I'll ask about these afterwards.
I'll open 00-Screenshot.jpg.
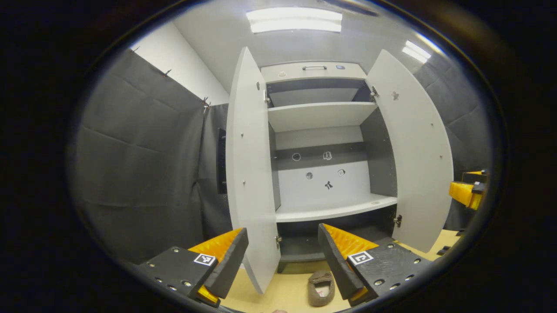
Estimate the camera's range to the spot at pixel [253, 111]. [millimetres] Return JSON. {"value_mm": 350}
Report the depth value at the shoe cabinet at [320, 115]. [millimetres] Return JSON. {"value_mm": 605}
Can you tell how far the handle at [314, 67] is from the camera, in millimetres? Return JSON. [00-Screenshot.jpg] {"value_mm": 577}
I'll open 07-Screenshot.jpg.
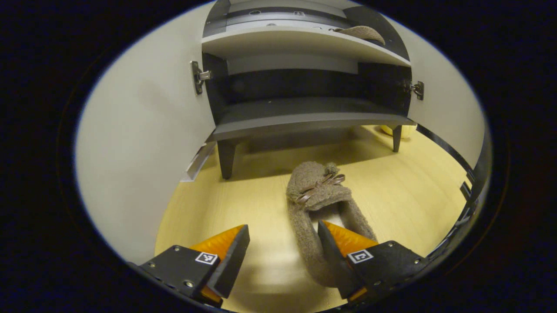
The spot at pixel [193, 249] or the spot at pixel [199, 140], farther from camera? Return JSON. {"value": "spot at pixel [199, 140]"}
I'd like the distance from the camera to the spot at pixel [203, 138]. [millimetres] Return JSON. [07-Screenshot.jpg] {"value_mm": 171}
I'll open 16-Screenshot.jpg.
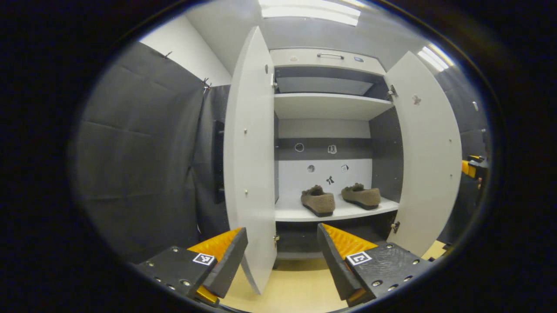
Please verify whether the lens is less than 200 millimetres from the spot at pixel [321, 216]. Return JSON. {"value": false}
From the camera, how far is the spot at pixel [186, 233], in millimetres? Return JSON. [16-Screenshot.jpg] {"value_mm": 725}
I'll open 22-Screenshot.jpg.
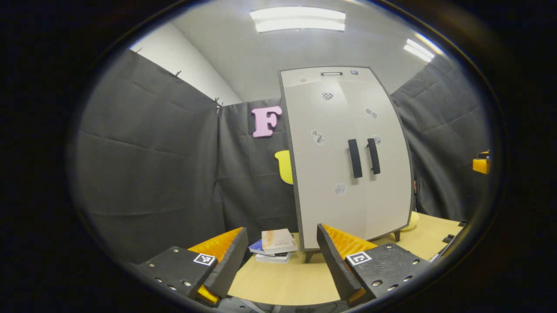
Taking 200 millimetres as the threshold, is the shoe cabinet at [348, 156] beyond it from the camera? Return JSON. {"value": true}
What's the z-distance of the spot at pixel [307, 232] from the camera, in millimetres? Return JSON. {"value_mm": 513}
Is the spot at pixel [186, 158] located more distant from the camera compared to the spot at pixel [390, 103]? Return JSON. {"value": true}
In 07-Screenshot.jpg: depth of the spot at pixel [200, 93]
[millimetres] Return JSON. {"value_mm": 150}
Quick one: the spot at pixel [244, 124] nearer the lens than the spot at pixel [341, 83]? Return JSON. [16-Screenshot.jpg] {"value": true}
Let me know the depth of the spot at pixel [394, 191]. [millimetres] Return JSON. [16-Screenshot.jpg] {"value_mm": 430}
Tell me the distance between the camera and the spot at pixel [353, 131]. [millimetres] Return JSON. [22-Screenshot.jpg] {"value_mm": 526}
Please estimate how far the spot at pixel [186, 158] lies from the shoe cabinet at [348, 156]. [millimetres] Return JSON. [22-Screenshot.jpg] {"value_mm": 982}
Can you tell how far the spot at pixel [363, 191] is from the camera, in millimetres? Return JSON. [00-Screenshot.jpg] {"value_mm": 624}
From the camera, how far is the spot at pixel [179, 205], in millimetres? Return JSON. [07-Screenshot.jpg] {"value_mm": 227}
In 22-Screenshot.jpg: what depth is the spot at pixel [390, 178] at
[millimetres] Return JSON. {"value_mm": 450}
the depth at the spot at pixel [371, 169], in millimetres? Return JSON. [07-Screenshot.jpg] {"value_mm": 264}
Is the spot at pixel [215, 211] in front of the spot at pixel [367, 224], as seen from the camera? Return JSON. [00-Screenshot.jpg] {"value": false}
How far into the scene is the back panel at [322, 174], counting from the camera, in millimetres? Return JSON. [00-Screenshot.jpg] {"value_mm": 681}
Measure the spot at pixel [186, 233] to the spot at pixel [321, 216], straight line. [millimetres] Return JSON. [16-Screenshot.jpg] {"value_mm": 990}
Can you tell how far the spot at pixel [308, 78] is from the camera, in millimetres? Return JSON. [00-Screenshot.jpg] {"value_mm": 567}
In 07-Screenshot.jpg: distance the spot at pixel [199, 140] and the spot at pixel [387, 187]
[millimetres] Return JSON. {"value_mm": 345}
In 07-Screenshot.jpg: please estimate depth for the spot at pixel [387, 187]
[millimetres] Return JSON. {"value_mm": 216}
